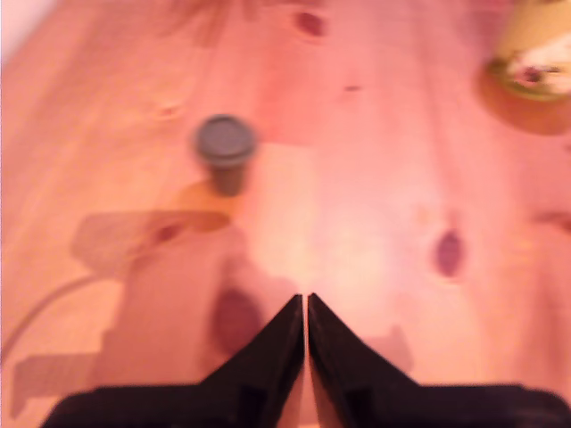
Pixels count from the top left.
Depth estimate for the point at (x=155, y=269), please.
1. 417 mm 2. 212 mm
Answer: 2
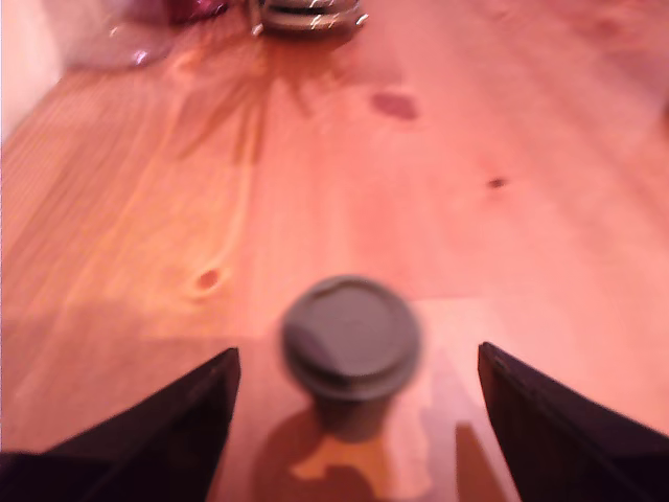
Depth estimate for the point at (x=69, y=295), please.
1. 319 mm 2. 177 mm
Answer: 2
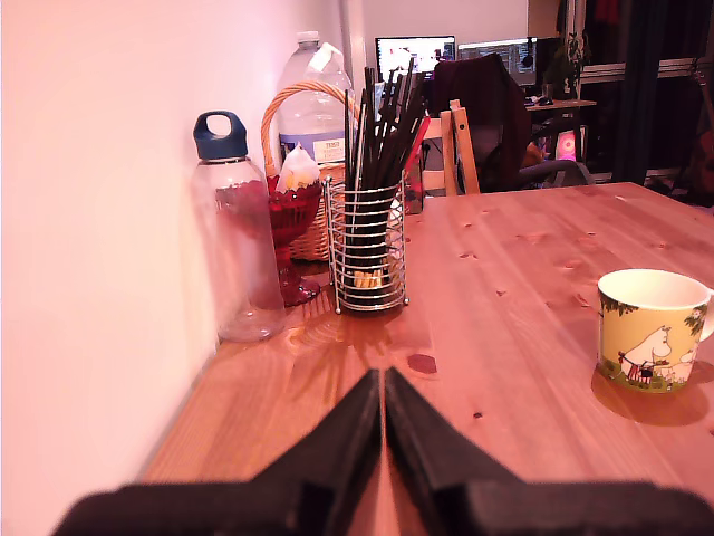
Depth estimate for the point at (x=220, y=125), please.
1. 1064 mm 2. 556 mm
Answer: 2
